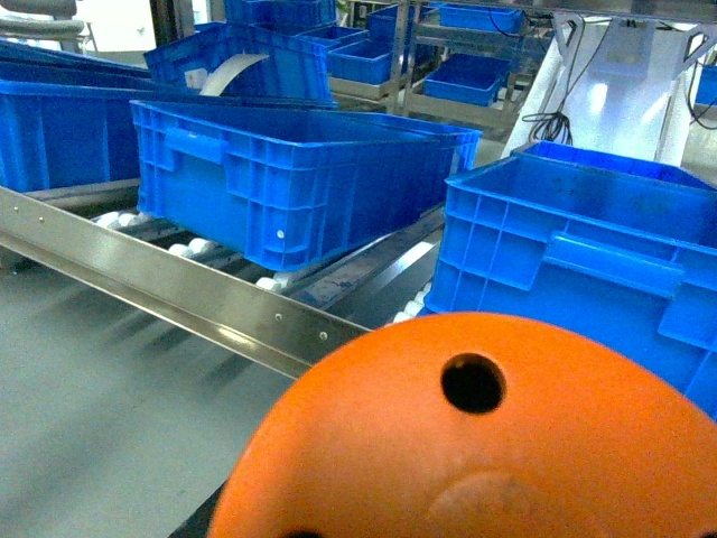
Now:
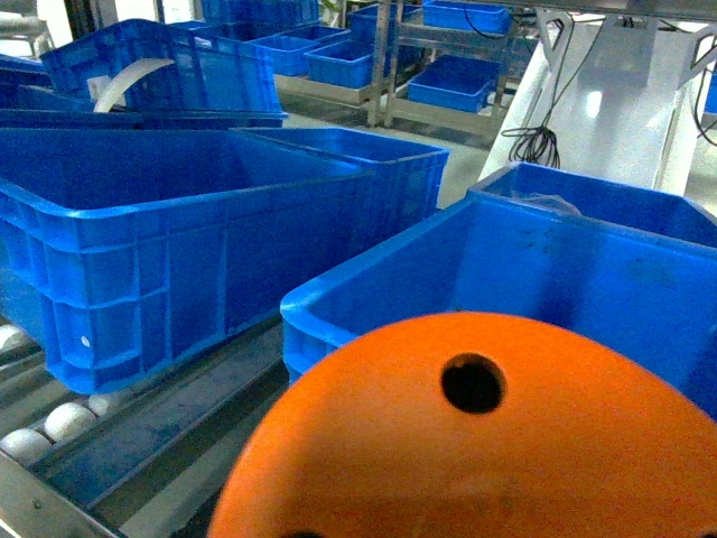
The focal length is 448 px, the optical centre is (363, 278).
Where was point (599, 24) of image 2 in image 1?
[607, 24]
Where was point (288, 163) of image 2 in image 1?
[364, 135]
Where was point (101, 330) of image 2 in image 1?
[290, 227]
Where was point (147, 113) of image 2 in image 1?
[244, 98]
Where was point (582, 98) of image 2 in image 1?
[590, 88]
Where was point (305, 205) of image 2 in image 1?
[397, 158]
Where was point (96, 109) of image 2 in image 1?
[203, 93]
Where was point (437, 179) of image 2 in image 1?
[470, 155]
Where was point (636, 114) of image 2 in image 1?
[638, 101]
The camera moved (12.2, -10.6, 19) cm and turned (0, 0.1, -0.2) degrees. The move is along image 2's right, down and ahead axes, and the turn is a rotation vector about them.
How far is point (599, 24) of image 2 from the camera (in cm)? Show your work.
Match in image 1: (607, 24)
Lens distortion: small
Corrected for the turn = (607, 24) rotated by (0, -0.1, 0.2) degrees = (607, 25)
Disparity in x = 607 − 599 = 8 px, too small to triangulate
Estimated depth ≈ 104.9 cm
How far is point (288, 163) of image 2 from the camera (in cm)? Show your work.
Match in image 1: (364, 135)
Lens distortion: small
Corrected for the turn = (364, 135) rotated by (0, -0.1, 0.2) degrees = (364, 135)
Disparity in x = 364 − 288 = 76 px
Pixels from centre = 364 − 363 = 1 px
Depth = (focal length × move right − pixels from centre × move ahead) ÷ disparity = (448 × 12.2 − 1 × 19) ÷ 76 = (5465.6 − 19) ÷ 76 = 5446.6 ÷ 76 = 71.7 cm
